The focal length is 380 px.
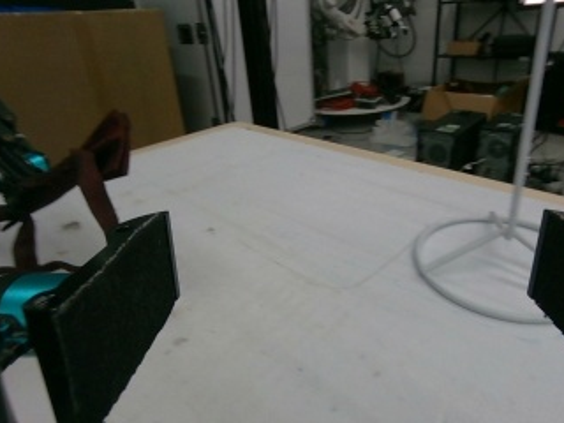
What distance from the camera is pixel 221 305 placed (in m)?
0.285

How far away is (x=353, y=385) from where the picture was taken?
0.699 ft

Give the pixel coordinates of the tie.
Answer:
(89, 177)

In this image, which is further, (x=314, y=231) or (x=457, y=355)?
(x=314, y=231)

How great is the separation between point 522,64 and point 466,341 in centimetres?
308.1

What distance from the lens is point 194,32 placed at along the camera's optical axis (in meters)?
2.189

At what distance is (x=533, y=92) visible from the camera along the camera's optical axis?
224 mm

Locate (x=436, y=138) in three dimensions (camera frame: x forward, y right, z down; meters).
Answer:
(1.540, 0.640, -0.304)

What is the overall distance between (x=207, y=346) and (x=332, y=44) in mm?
3159

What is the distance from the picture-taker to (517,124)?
156.7 cm

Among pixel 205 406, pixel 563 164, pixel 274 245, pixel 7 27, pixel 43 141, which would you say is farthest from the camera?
pixel 563 164

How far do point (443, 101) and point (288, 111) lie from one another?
105.3cm

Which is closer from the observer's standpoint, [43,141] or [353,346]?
[353,346]

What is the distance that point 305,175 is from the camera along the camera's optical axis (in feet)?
1.610

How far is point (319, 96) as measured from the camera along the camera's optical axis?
3060mm

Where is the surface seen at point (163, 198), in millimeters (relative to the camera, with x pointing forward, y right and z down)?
(470, -141, -16)

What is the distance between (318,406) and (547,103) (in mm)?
2842

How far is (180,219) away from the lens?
41.5cm
